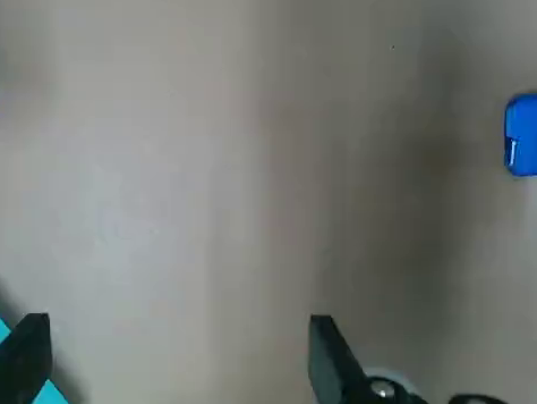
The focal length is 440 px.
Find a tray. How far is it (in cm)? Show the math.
Pixel: (536, 132)
Edges: (534, 92), (534, 176)
Size in the image = 176 - 92 = 84 px
Physical size ≈ 11.0 cm
Depth = focal length * physical size / size in the image = 440 * 11.0 / 84 = 57.6 cm
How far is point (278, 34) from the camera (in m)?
0.57
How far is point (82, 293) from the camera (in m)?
0.63
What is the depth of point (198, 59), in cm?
57.5
